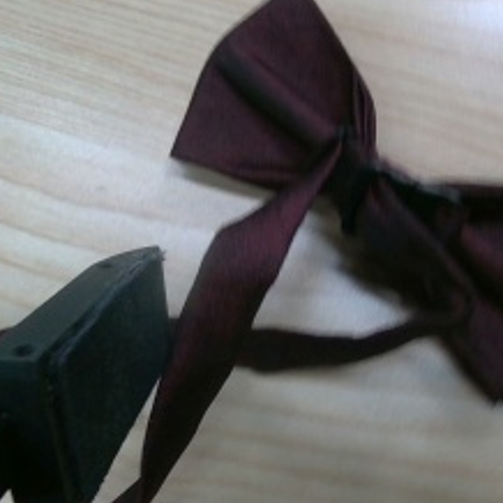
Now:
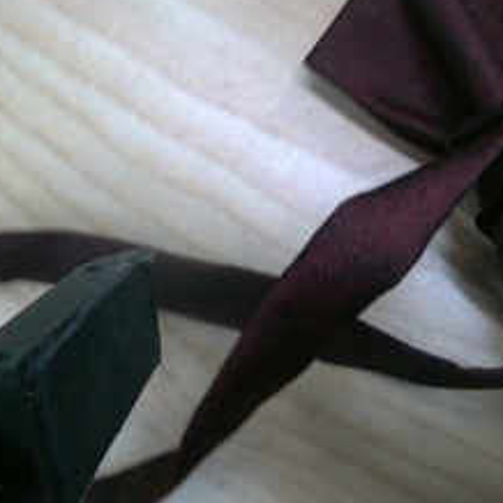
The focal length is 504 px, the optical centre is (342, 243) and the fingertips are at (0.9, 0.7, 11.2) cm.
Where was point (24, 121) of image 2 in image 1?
out of view
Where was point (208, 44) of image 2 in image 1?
[76, 159]
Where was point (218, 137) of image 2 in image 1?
[101, 232]
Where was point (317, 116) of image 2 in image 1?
[182, 194]
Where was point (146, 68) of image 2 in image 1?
[26, 191]
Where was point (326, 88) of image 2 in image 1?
[193, 170]
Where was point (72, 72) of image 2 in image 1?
out of view
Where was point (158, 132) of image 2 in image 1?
[49, 241]
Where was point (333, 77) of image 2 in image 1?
[198, 160]
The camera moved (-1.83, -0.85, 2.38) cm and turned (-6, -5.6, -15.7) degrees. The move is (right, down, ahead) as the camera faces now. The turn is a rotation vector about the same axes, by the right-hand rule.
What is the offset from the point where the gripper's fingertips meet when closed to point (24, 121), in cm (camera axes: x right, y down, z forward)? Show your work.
Same point in image 1: out of view, so can't triangulate
Depth by eye ~ 11.9 cm
Right of the camera = (x - centre x) * depth / focal length = (24 - 342) * 11.9 / 504 = -7.5 cm
Down from the camera = (y - centre y) * depth / focal length = (121 - 243) * 11.9 / 504 = -2.9 cm
From the fingertips = (right, down, depth) - fingertips = (-7.5, -2.9, 11.9) - (0.9, 0.7, 11.2) = (-8.4, -3.6, 0.7) cm
If I closed now, would that point be between the fingertips? no
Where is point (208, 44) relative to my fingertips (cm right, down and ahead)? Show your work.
Same point in image 1: (76, 159)
Lens distortion: small
With the camera's turn undone = (76, 159) rotated by (6, 5.6, 15.7) degrees = (167, 47)
Parallax in x = 167 - 208 = -41 px
Pixels from centre = 167 - 342 = -175 px
Depth = (focal length * move right - pixels from centre * move ahead) / parallax = (504 * (-1.83) - (-175) * 2.38) / (-41) = (-922.32 - (-416.5)) / (-41) = -505.82 / (-41) = 12.3 cm
Right of the camera = (x - centre x) * depth / focal length = (208 - 342) * 12.3 / 504 = -3.3 cm
Down from the camera = (y - centre y) * depth / focal length = (44 - 243) * 12.3 / 504 = -4.9 cm
From the fingertips = (right, down, depth) - fingertips = (-3.3, -4.9, 12.3) - (0.9, 0.7, 11.2) = (-4.2, -5.6, 1.1) cm
If I closed now, would that point be between the fingertips? no
